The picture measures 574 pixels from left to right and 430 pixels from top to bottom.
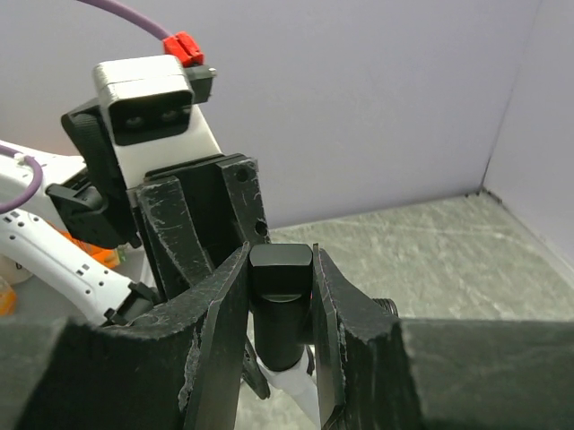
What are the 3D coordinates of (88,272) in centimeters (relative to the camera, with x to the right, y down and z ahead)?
(-27.1, 7.8, 46.1)

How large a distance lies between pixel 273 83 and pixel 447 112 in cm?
37.6

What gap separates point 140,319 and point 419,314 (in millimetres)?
608

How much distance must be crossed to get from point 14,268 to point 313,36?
71.7 centimetres

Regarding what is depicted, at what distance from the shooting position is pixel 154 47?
58.6 cm

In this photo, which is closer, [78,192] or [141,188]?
[141,188]

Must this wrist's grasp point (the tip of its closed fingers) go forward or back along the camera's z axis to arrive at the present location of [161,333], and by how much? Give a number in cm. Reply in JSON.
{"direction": "back", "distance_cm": 9.1}

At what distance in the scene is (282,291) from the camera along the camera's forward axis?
13.4cm

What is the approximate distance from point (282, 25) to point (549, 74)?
49.6cm

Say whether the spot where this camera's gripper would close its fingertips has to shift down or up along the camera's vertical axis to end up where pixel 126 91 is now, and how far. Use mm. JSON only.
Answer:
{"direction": "up", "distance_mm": 75}

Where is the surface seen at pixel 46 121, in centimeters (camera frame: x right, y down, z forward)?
(-44.6, -16.6, 62.8)

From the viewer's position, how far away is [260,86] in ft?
2.074

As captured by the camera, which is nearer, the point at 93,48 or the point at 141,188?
the point at 141,188

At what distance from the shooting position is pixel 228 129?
67.0cm

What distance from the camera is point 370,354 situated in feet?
0.138

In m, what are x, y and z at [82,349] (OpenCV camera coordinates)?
(-0.021, 0.014, 0.035)

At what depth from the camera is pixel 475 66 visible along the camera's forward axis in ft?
2.241

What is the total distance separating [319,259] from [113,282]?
439 mm

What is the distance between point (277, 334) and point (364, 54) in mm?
603

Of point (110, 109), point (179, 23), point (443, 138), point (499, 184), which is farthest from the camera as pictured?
point (499, 184)

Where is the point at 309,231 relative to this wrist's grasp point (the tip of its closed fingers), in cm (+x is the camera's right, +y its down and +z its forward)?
(4.1, 2.2, 63.9)

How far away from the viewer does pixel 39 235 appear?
439 mm

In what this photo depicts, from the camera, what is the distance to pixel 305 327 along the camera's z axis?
0.479 feet

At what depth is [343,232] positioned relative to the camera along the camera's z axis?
77.9cm

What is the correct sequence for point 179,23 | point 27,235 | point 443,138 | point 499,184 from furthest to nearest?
point 499,184 > point 443,138 > point 179,23 > point 27,235

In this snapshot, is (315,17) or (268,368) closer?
(268,368)

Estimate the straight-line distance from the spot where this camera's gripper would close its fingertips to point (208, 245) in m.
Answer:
0.069
